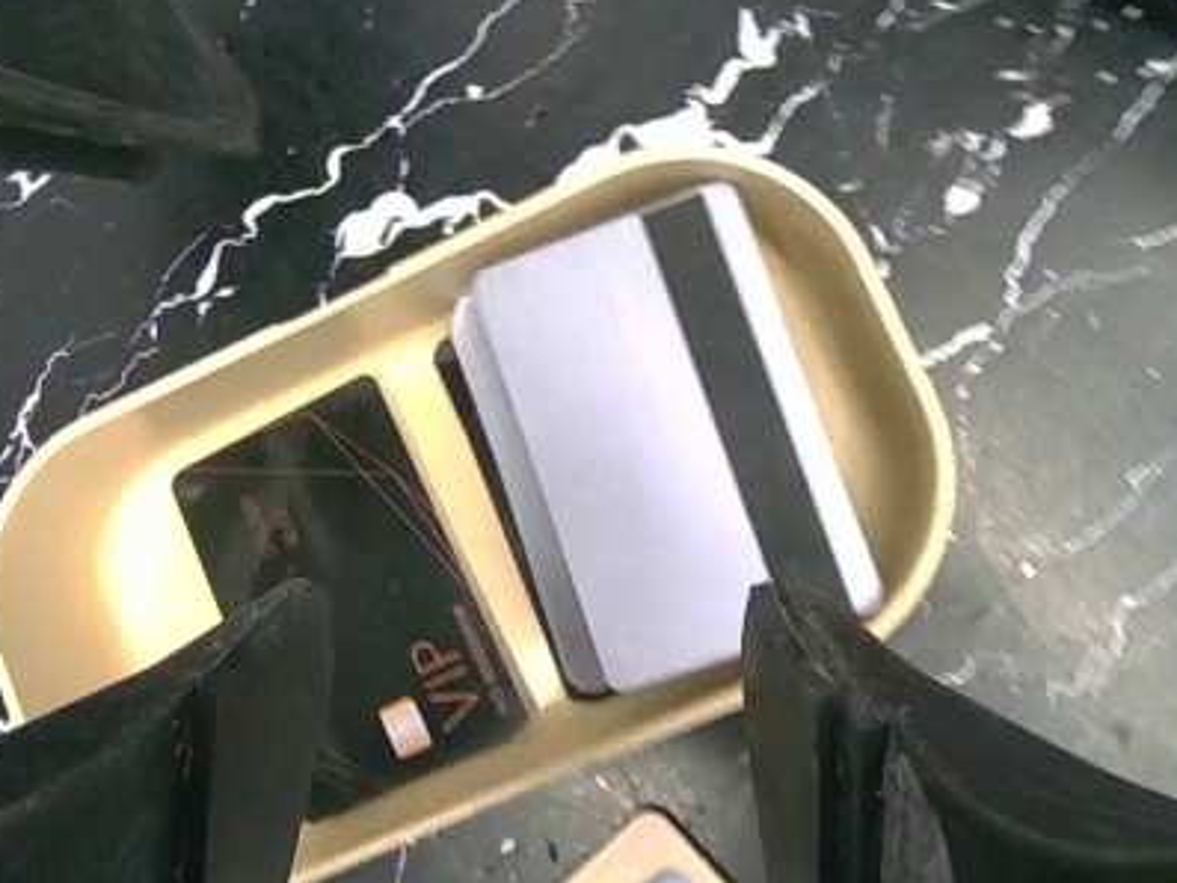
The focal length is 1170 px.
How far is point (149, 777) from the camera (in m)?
0.08
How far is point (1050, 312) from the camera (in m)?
0.24
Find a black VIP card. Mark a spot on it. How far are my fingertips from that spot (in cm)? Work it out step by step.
Where the fingertips would meet: at (534, 602), depth ≈ 14.9 cm
Black VIP card: at (315, 496), depth ≈ 25.9 cm
Forward = object depth − fingertip depth = 25.9 − 14.9 = 11.0 cm
Right of the fingertips ≈ -5.5 cm
Down from the fingertips ≈ -1.1 cm
Distance = √(forward² + right² + down²) = √(11.0² + (-5.5)² + (-1.1)²) = 12.3 cm
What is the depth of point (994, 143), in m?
0.25
